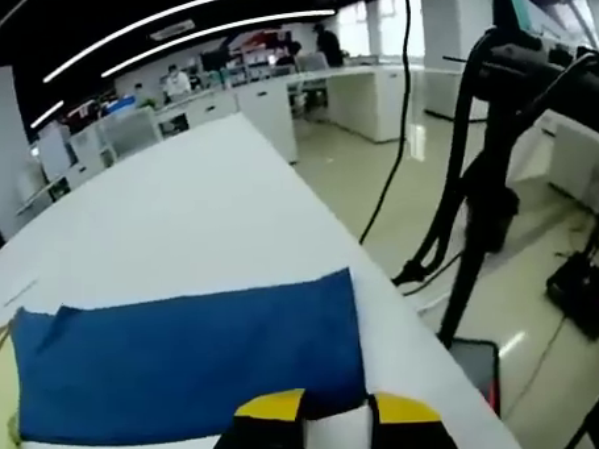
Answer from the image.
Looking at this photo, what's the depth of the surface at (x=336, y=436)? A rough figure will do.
It's 9 cm away.
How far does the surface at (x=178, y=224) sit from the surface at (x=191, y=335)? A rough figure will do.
Roughly 16 cm in a straight line.
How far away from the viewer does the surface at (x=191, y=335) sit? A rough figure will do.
Approximately 15 cm.
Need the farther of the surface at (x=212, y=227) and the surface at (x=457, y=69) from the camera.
The surface at (x=457, y=69), by depth.
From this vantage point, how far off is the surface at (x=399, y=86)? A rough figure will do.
Maybe 231 cm.
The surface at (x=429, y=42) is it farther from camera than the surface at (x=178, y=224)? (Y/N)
Y
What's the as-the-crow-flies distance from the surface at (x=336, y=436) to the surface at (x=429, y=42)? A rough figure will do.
Around 392 cm, point to point.
